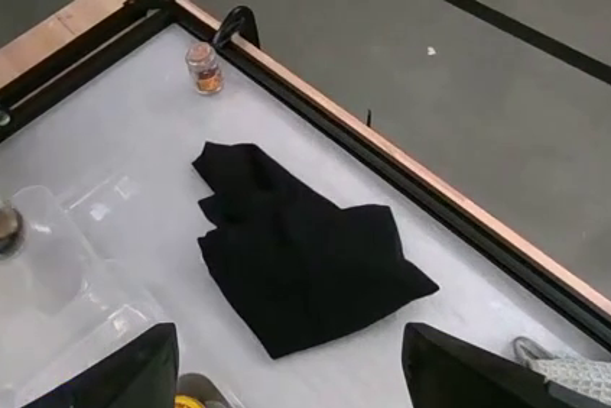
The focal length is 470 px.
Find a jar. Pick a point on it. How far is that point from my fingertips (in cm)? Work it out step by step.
Where the fingertips would meet: at (297, 343), depth ≈ 10.9 cm
Jar: at (202, 55), depth ≈ 59.3 cm
Forward = object depth − fingertip depth = 59.3 − 10.9 = 48.4 cm
Right of the fingertips ≈ -7.2 cm
Down from the fingertips ≈ -28.1 cm
Distance = √(forward² + right² + down²) = √(48.4² + (-7.2)² + (-28.1)²) = 56.4 cm
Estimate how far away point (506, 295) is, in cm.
45.9
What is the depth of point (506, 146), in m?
1.55
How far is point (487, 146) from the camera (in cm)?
156.1
